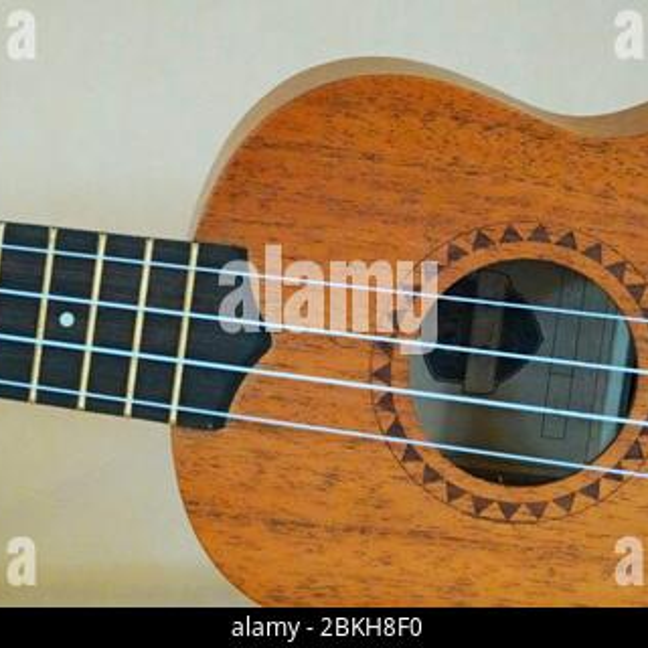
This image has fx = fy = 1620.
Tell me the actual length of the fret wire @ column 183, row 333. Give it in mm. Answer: 46 mm.
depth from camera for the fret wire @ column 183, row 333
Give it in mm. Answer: 412 mm.
